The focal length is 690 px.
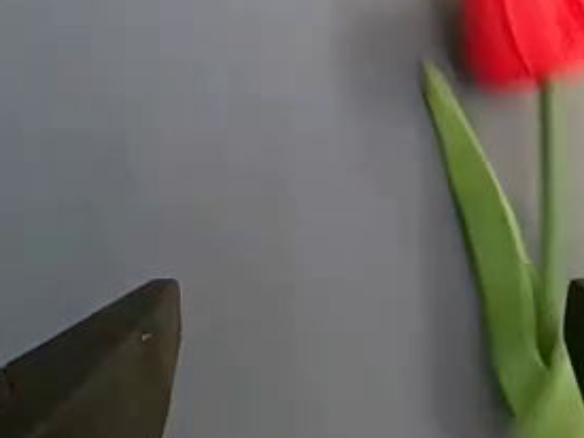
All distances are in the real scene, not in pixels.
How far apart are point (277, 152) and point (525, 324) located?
0.071 m

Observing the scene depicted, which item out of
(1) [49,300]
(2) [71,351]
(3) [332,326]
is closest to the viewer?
(2) [71,351]

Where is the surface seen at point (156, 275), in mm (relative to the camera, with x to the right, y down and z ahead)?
(-27, 11, 140)

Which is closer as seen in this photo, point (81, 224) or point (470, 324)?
point (81, 224)

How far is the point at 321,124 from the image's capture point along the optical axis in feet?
0.526

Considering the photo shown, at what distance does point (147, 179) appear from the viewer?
0.143 metres

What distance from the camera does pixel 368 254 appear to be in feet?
0.522

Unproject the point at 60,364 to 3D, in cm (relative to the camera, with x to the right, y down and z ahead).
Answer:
(-2.5, 1.6, 7.7)

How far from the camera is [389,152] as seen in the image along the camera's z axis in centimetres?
16.6

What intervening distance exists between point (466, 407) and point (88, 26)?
4.70 inches

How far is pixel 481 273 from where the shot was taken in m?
0.167

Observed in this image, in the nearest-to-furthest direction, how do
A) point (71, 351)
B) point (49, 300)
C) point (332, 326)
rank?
point (71, 351) → point (49, 300) → point (332, 326)

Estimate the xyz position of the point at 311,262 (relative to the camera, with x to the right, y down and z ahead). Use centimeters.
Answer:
(0.4, 0.9, 15.3)

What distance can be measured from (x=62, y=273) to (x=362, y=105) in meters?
0.078

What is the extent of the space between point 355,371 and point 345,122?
0.188 feet

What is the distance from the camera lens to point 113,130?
0.142 metres

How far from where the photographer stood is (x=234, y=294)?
146mm

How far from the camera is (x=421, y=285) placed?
16.3 cm

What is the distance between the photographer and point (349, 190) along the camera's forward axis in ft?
0.525

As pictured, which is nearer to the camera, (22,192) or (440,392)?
(22,192)

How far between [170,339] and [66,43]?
73 mm

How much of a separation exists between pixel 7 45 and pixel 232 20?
0.157ft
